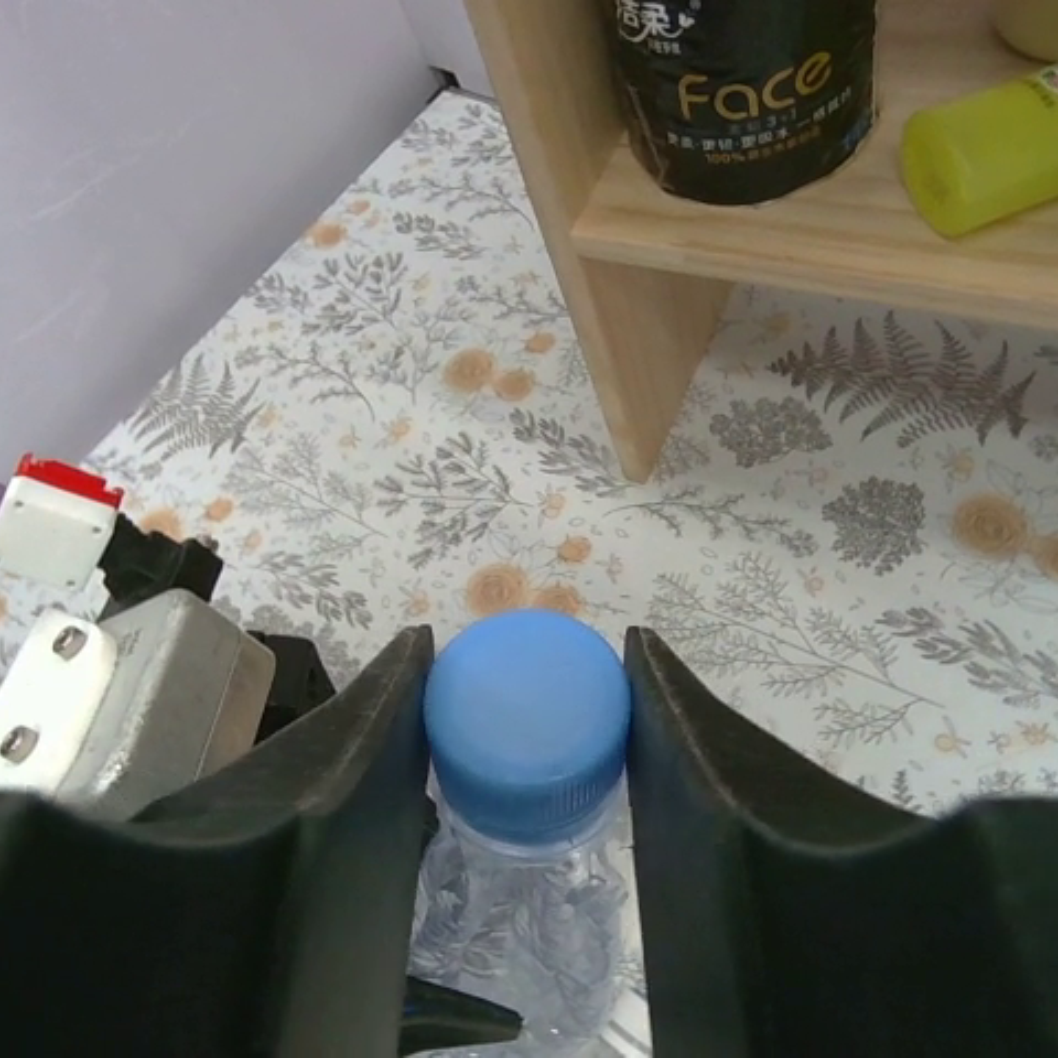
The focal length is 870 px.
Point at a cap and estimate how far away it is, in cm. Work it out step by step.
Position in the image: (525, 693)
Opposite edges: (526, 611), (526, 843)
Span in pixels = 843 - 611 = 232 px
True span ≈ 3.5 cm
Depth = focal length × true span / span in pixels = 870 × 3.5 / 232 = 13.1 cm
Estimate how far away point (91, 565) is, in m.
0.157
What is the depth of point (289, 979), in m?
0.062
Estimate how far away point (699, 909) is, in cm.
7.6
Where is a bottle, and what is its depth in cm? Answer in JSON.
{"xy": [986, 155], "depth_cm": 29.0}
